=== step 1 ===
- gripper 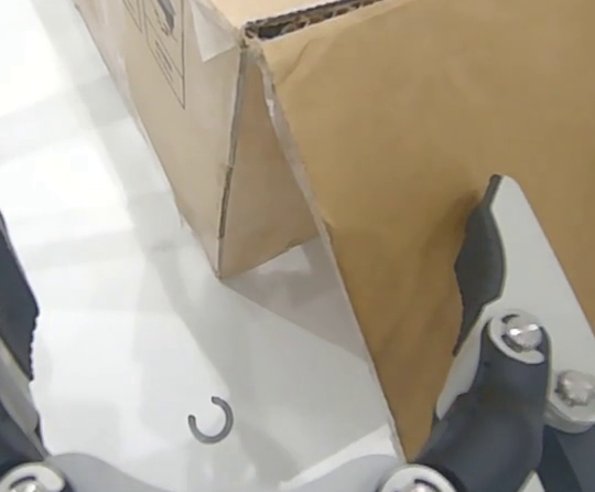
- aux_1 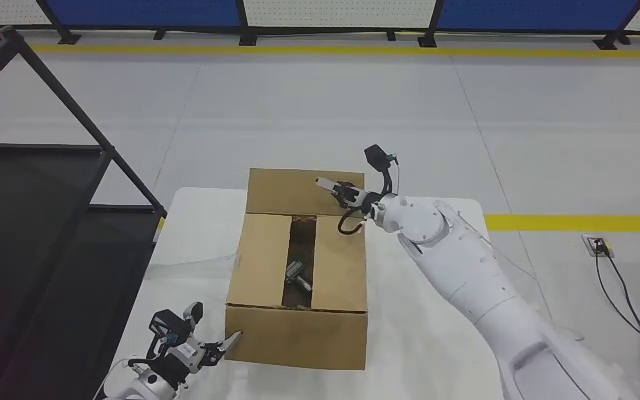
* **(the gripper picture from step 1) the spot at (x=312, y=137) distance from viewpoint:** 4.4 inches
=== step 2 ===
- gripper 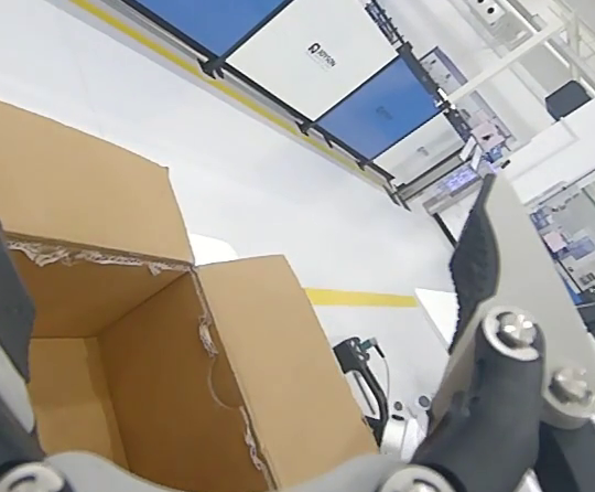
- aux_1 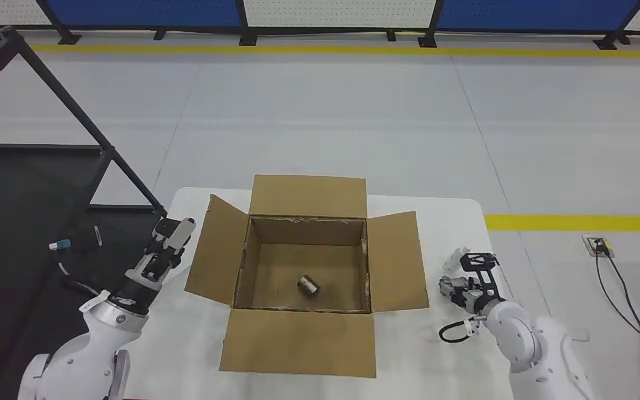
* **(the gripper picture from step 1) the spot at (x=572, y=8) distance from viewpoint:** 5.1 inches
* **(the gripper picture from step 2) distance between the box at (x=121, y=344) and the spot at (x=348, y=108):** 173.6 inches
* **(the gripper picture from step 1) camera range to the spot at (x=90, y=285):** 9.7 inches
